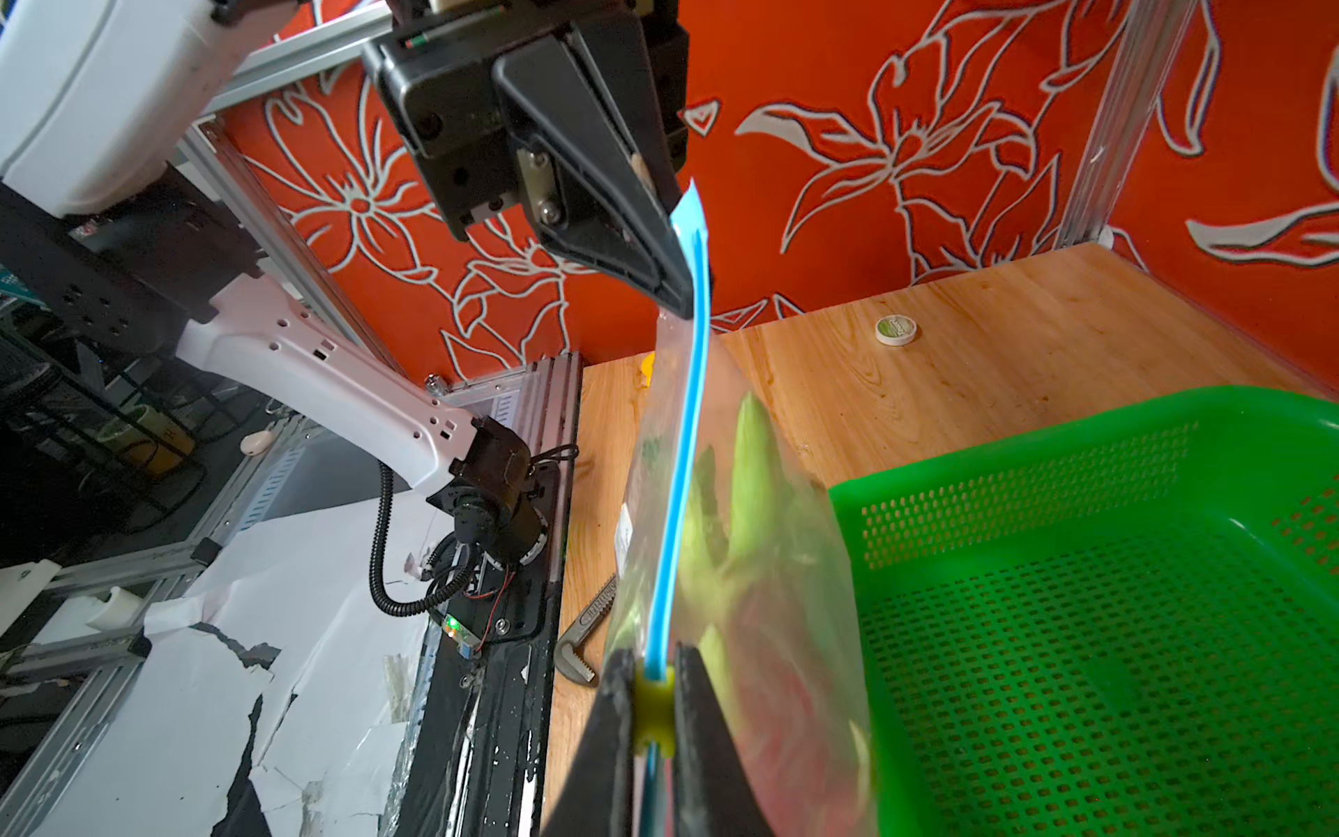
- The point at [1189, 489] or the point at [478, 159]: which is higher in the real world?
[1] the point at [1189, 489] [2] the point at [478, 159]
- 2
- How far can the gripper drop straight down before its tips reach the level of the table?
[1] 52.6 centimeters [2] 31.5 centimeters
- 2
